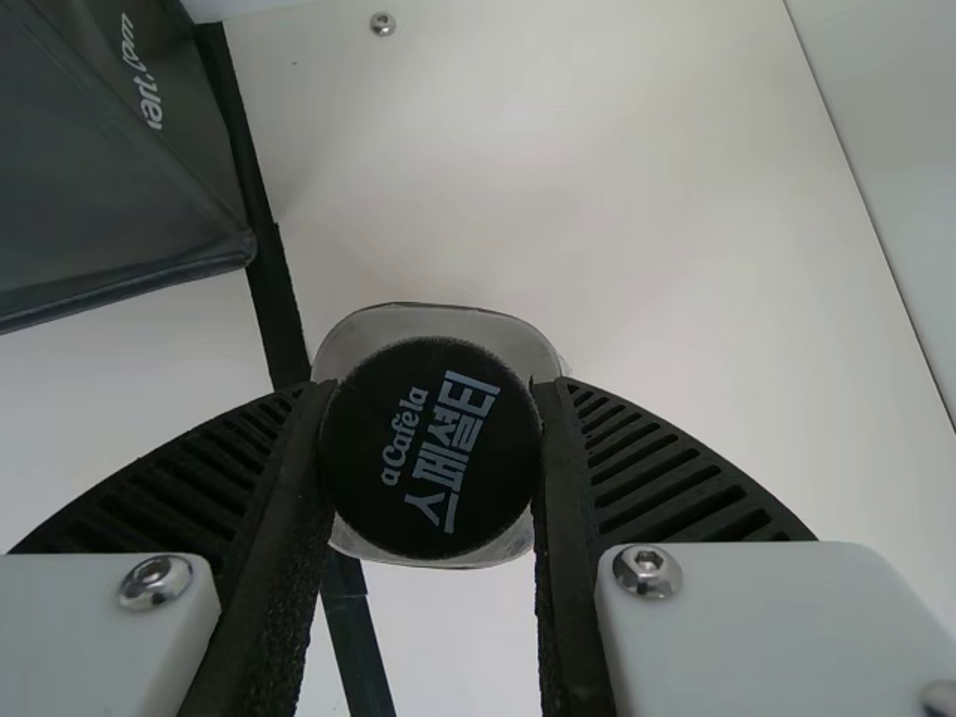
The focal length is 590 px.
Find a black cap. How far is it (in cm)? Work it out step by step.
Location: (429, 441)
Edges: (320, 448), (539, 448)
Size in the image = 539 - 320 = 219 px
Physical size: about 3.6 cm
Distance = focal length * physical size / size in the image = 590 * 3.6 / 219 = 9.7 cm
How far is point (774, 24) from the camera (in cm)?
32.9
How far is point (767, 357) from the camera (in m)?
0.294
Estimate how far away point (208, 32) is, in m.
0.296
